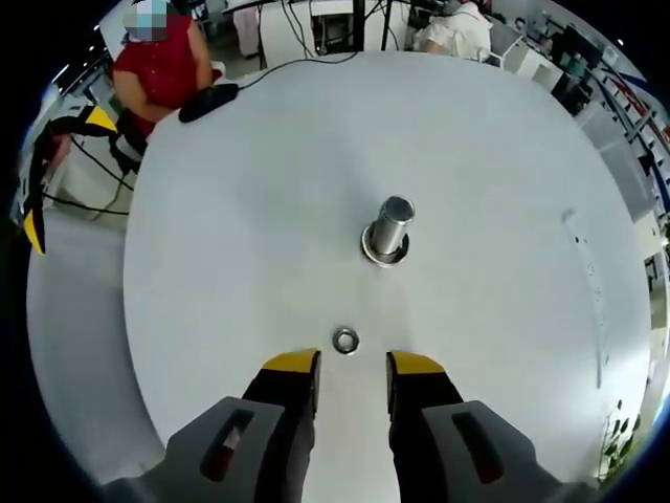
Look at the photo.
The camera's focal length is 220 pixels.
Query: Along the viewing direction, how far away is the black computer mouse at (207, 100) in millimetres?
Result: about 238 mm
